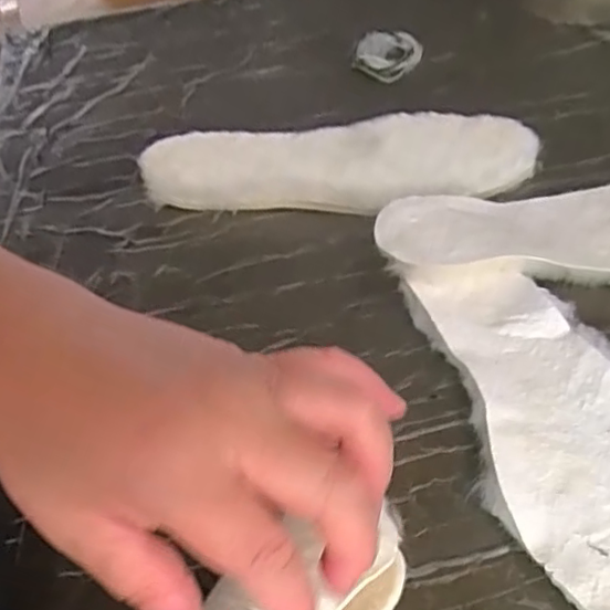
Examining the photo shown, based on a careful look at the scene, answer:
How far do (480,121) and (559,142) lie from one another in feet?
0.21

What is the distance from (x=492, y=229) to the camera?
1.409 feet

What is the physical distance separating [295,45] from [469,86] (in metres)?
0.17

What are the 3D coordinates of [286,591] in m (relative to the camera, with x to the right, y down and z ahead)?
(-0.005, 0.087, 0.194)

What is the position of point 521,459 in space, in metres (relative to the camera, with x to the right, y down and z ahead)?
(0.109, 0.077, 0.319)

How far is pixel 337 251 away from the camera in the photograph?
1.538 feet

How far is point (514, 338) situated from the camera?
377mm

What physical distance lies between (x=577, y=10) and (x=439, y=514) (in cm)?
52.8

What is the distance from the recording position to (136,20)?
0.73 metres

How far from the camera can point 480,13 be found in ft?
2.10

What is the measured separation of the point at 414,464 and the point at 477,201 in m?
0.19

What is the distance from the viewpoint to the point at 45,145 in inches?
23.83

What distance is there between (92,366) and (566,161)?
0.40m

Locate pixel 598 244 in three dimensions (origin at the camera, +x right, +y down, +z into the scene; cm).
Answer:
(18.6, -3.6, 41.6)

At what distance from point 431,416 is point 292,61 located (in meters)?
0.41

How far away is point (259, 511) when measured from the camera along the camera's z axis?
0.641ft

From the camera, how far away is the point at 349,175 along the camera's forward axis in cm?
49.5

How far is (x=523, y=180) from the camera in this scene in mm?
493
